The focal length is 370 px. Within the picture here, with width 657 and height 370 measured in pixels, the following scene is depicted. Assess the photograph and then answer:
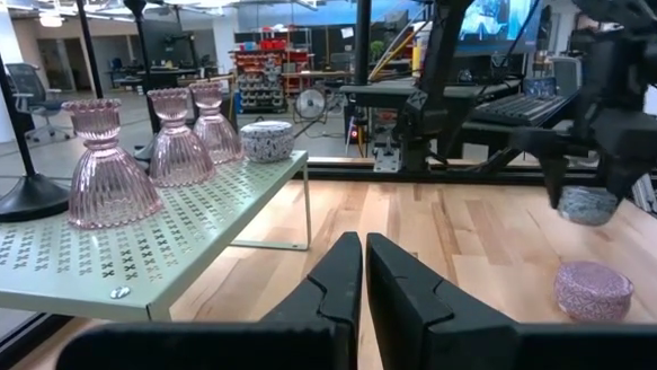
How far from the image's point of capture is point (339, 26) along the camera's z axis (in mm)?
3958

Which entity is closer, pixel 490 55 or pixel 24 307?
pixel 24 307

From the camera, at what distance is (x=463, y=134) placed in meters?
1.037

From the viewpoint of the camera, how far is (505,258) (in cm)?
48.1

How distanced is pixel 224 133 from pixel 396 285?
0.429m

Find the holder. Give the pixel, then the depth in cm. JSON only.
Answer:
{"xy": [588, 203], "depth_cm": 46.9}

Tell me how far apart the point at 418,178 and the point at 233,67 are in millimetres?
3675

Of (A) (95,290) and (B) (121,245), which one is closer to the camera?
(A) (95,290)

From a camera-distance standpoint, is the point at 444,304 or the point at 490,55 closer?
the point at 444,304

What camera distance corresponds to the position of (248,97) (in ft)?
13.458

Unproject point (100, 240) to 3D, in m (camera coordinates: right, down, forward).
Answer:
(-0.163, 0.040, 0.261)

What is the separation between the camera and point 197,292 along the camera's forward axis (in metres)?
0.443

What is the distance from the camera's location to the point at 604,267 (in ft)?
1.222

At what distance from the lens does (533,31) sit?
1272 mm

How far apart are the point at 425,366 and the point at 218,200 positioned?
0.292 m

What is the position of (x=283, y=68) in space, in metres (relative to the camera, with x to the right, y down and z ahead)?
(-0.500, -1.295, 4.044)

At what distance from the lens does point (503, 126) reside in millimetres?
953

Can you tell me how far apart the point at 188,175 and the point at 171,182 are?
1.8cm
